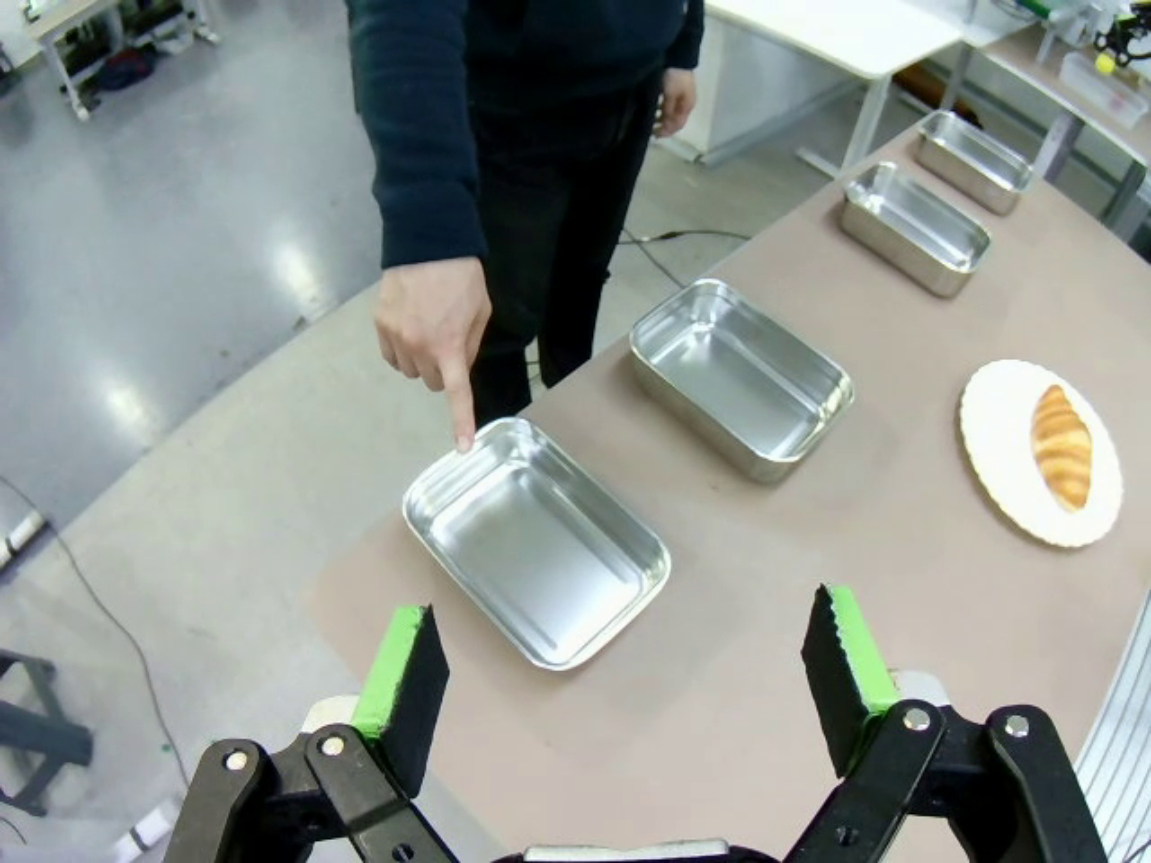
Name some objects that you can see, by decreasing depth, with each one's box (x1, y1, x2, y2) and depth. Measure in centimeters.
- silver metal tray: [917, 111, 1032, 216], 82.0 cm
- silver metal tray: [842, 162, 991, 297], 72.9 cm
- silver metal tray: [631, 280, 854, 482], 59.4 cm
- white plate: [960, 360, 1122, 548], 58.5 cm
- croissant: [1031, 385, 1092, 512], 53.4 cm
- silver metal tray: [403, 419, 671, 671], 51.6 cm

